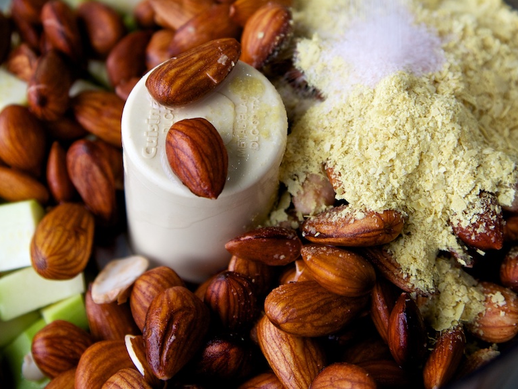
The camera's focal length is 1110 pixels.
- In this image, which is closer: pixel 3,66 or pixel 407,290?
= pixel 407,290
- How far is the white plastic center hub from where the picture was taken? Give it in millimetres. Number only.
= 242
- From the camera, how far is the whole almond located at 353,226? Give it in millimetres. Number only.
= 238
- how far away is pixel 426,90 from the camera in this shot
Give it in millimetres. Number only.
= 247
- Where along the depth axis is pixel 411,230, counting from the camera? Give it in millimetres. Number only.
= 243
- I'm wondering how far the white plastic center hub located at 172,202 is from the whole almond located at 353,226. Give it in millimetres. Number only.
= 39
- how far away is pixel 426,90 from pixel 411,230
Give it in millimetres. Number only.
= 31
